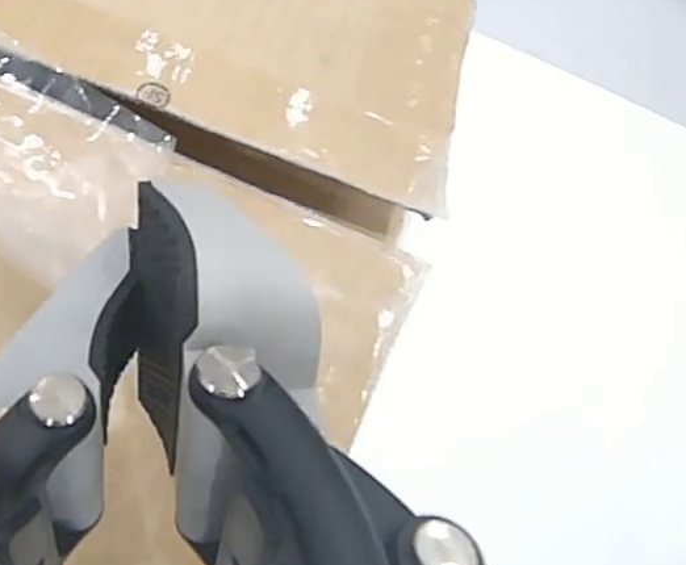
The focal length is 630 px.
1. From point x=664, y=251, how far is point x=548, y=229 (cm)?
8.6 cm.
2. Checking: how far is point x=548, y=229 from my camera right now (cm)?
45.7 cm.
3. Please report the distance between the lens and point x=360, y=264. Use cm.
19.1 cm.
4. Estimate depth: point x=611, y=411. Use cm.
44.3 cm.
